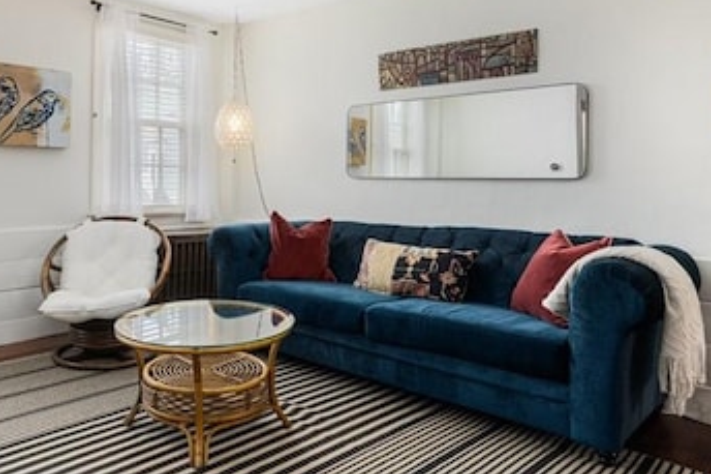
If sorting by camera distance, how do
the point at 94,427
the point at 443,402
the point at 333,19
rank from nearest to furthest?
1. the point at 94,427
2. the point at 443,402
3. the point at 333,19

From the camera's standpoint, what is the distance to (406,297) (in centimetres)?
335

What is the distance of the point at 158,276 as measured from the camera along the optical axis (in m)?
3.80

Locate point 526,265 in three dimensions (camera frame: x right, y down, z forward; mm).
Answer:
(875, 137, 3291)

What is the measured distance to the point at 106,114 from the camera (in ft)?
13.2

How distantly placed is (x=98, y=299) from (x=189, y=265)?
3.58ft

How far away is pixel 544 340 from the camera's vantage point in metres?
2.58

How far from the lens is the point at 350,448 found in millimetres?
2520

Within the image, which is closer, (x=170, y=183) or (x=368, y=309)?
(x=368, y=309)

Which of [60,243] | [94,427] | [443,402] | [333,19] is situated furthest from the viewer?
[333,19]

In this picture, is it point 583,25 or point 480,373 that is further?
point 583,25

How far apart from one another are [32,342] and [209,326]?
1903 mm

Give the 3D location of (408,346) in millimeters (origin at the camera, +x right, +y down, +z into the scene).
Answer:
(231, 523, 2971)

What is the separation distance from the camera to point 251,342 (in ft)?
7.79

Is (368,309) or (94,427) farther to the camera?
(368,309)

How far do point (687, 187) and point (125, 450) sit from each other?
2902 mm

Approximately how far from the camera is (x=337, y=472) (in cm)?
230

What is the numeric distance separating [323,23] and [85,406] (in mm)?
3172

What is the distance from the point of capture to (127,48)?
410 cm

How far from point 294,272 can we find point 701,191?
222 cm

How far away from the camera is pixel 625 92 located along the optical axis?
3.27 meters

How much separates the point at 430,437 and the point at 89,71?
10.9 ft

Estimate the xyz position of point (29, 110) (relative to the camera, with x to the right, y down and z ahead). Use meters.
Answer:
(-2.22, -0.85, 3.60)
